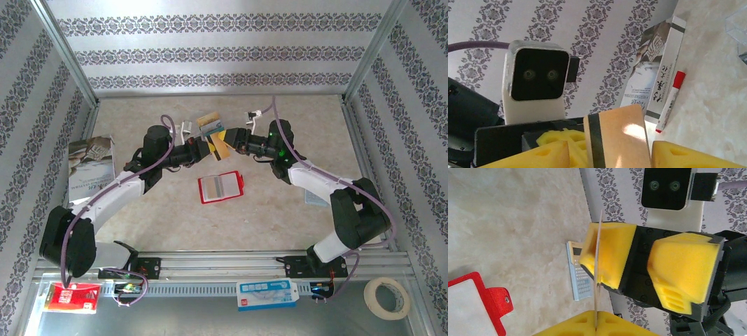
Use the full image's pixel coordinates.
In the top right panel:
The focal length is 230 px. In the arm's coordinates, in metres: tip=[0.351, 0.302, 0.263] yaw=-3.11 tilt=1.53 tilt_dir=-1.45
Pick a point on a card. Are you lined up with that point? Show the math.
Card: at (623, 156)
Where the gripper would land, going straight down: (616, 154)
Offset right in the picture ≈ 0.002 m
Offset up in the picture ≈ -0.002 m
Picture right, in the arm's axes = (cos(yaw), sin(yaw)) = (cos(-3.11), sin(-3.11)) = (-1.000, -0.032)
Picture up, in the arm's axes = (-sin(yaw), cos(yaw)) = (0.032, -1.000)
Move = offset right * picture right + offset up * picture up = 0.002 * (-1.000, -0.032) + (-0.002) * (0.032, -1.000) = (-0.002, 0.002) m
Goal = tip + move = (0.351, 0.302) + (-0.002, 0.002) = (0.349, 0.304) m
Length of the move = sqrt((-0.002)^2 + 0.002^2) = 0.003 m
Lined up (within 0.02 m)? 0.003 < 0.02, so yes
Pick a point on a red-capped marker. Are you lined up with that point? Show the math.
Red-capped marker: at (670, 102)
Where the gripper would land, going straight down: (616, 154)
Offset right in the picture ≈ -0.164 m (measured parallel to the ground, though from here the point appears right of the landing spot)
Offset up in the picture ≈ 0.323 m
Picture right, in the arm's axes = (cos(yaw), sin(yaw)) = (cos(-3.11), sin(-3.11)) = (-1.000, -0.032)
Picture up, in the arm's axes = (-sin(yaw), cos(yaw)) = (0.032, -1.000)
Move = offset right * picture right + offset up * picture up = -0.164 * (-1.000, -0.032) + 0.323 * (0.032, -1.000) = (0.174, -0.318) m
Goal = tip + move = (0.351, 0.302) + (0.174, -0.318) = (0.525, -0.016) m
Length of the move = sqrt(0.174^2 + (-0.318)^2) = 0.362 m
Lined up (within 0.02 m)? 0.362 >= 0.02, so no
